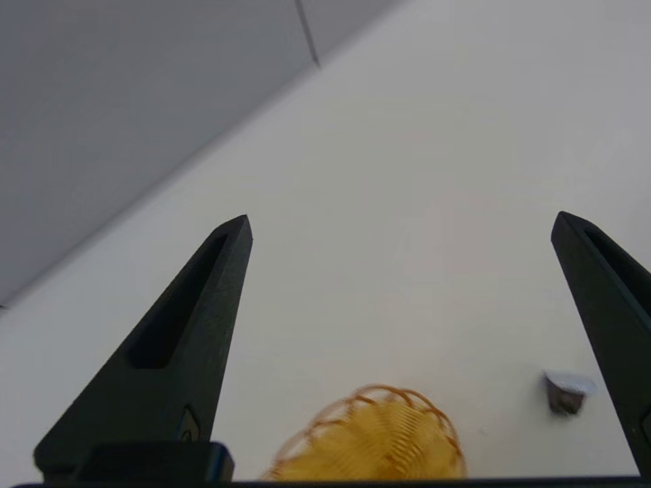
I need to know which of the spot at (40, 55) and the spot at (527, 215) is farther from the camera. The spot at (527, 215)
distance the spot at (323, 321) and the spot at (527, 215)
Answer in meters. Approx. 0.206m
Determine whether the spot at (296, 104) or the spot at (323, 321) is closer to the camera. The spot at (323, 321)
